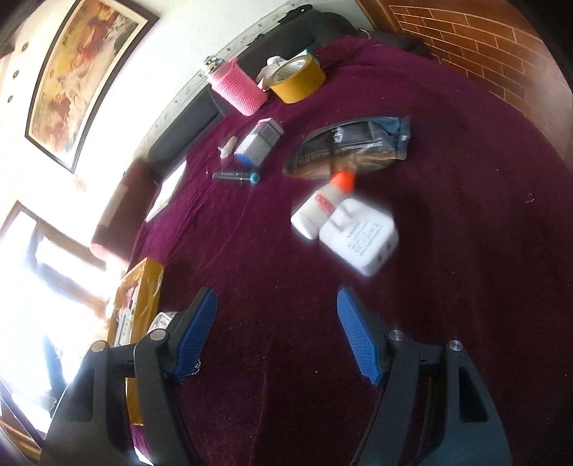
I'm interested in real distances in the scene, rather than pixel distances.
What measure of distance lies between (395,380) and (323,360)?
0.321ft

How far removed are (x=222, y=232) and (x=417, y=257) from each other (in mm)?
245

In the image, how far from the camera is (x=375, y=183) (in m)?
0.17

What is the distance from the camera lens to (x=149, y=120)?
147.4 centimetres

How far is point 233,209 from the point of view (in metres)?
0.31

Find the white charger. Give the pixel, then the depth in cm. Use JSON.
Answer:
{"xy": [362, 237], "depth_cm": 14.0}

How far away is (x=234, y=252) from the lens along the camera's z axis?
10.34 inches

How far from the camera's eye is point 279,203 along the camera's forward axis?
24.9 cm

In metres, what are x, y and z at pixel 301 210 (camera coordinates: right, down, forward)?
(0.021, -0.021, 0.183)

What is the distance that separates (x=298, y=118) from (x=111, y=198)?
1.71 metres

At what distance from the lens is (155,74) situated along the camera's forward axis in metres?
1.17

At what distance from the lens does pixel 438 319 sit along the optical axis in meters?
0.10

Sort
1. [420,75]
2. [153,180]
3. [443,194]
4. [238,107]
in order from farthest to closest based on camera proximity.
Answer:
[153,180] > [238,107] > [420,75] > [443,194]

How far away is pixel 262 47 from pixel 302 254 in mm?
1475

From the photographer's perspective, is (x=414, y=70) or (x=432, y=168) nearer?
(x=432, y=168)

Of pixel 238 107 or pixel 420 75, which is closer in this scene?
pixel 420 75

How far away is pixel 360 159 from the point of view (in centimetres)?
17.9

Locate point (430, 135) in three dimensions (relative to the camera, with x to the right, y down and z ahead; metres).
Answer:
(0.143, -0.092, 0.151)
